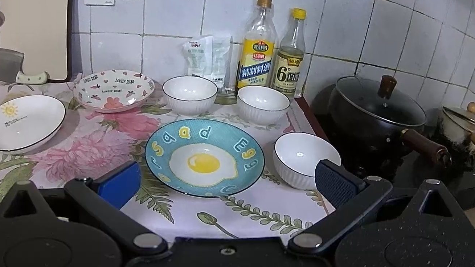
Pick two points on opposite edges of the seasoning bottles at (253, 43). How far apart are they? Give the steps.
Real size ≈ 7.8 cm
Endpoints: (242, 42), (274, 47)
Apparent size = √((274 − 242)² + (47 − 42)²) = 32 px
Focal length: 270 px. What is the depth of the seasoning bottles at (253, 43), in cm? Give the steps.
Depth = focal length × real size / apparent size = 270 × 7.8 / 32 = 65.8 cm
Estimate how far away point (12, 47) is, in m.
0.59
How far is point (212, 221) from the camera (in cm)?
35.5
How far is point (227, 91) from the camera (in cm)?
71.7
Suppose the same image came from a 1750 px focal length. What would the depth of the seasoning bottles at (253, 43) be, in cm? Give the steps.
Depth = focal length × real size / apparent size = 1750 × 7.8 / 32 = 426.6 cm
